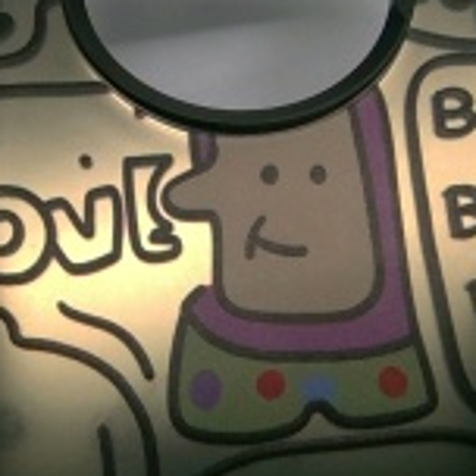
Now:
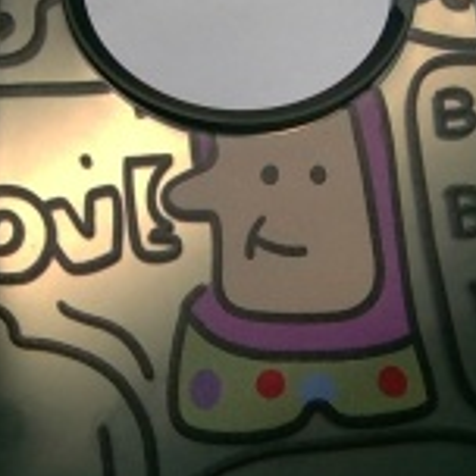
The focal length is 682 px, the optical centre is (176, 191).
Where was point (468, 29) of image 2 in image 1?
moved
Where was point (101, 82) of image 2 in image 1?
moved
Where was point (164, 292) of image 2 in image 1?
moved
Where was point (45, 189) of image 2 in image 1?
moved
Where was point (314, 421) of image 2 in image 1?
moved
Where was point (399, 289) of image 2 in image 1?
moved
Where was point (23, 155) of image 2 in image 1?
moved
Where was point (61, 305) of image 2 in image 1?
moved
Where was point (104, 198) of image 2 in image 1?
moved
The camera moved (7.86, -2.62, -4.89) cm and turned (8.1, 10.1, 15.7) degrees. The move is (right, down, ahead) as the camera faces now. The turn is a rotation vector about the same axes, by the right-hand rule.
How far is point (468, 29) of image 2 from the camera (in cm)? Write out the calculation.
Same point in image 1: it moved, so can't triangulate
Estimated depth ≈ 9.6 cm
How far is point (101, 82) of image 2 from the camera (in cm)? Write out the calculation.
Same point in image 1: it moved, so can't triangulate
Estimated depth ≈ 9.1 cm
